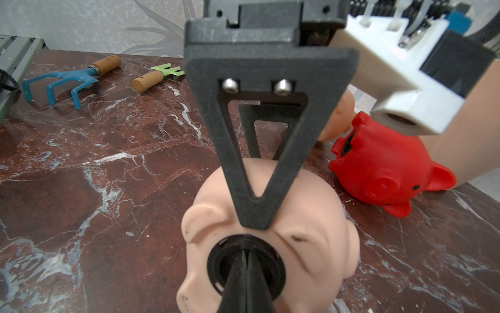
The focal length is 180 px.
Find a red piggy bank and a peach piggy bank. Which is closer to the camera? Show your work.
Red piggy bank: at (384, 167), depth ≈ 20.5 cm
Peach piggy bank: at (311, 238), depth ≈ 8.1 cm
Compare the depths: 8.1 < 20.5
Closer: peach piggy bank
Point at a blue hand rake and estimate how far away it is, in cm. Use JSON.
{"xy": [101, 66], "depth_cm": 35.2}
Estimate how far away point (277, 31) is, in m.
0.06
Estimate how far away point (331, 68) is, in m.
0.06
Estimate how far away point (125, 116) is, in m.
0.29
